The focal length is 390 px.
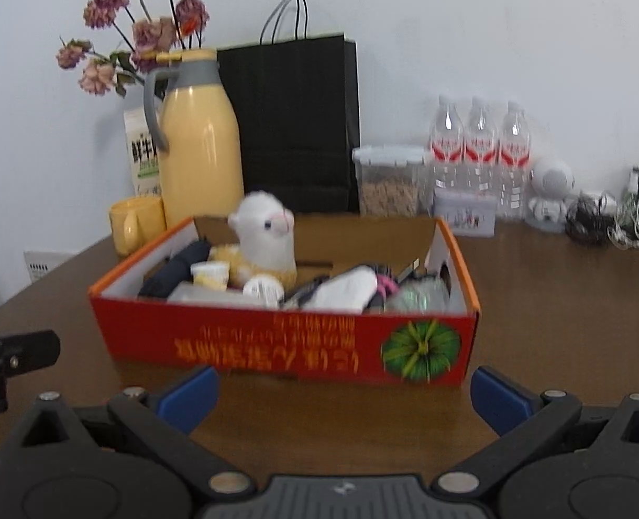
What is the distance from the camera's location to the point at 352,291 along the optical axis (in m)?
0.314

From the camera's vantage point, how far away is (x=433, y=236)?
460 millimetres

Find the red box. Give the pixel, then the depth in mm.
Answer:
(288, 344), 284 mm

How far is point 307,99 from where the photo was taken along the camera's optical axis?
0.612 meters

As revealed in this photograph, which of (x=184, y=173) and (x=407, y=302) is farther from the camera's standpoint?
(x=184, y=173)

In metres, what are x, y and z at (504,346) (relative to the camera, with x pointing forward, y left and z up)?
(0.325, -0.171, -0.080)

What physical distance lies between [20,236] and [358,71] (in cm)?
128.6

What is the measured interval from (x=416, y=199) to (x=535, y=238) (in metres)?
0.218

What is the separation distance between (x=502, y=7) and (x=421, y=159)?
1.174 feet

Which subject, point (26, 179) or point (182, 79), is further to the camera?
point (26, 179)

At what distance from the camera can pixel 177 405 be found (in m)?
0.104

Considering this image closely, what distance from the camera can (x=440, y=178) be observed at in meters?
0.655

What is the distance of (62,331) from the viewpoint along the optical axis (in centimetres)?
38.1

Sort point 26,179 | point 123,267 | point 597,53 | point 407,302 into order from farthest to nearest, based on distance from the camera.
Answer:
point 26,179
point 597,53
point 123,267
point 407,302

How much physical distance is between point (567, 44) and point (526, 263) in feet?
1.467

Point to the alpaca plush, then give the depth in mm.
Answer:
(264, 239), 367 mm

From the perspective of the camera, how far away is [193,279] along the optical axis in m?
0.382

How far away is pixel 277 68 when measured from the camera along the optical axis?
0.611 m

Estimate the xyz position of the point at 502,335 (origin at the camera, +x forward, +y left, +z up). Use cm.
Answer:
(34.3, -17.6, -7.3)
